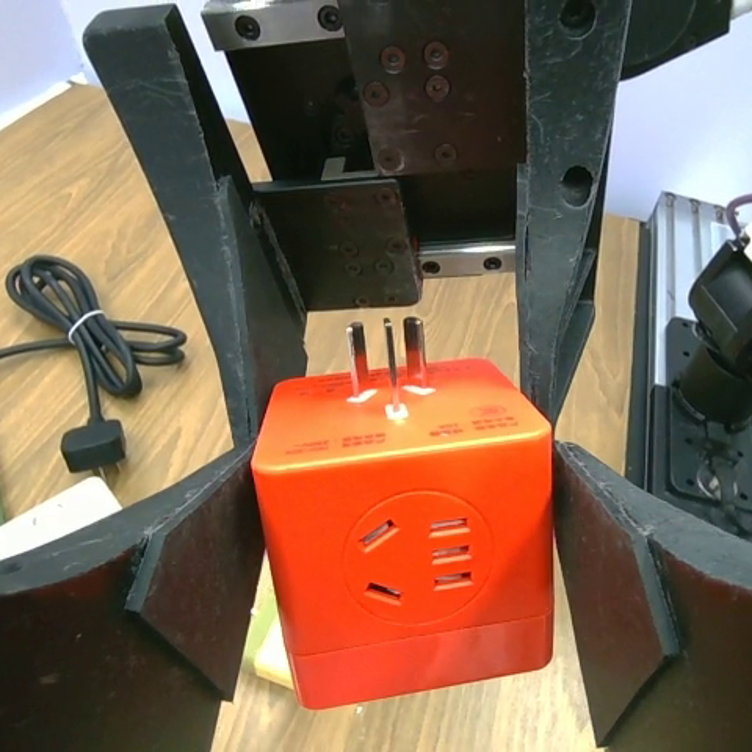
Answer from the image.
Prompt: What is the current distance between the fingertips and the white plug located at <85, 502>? (Unit: meters)
Response: 0.263

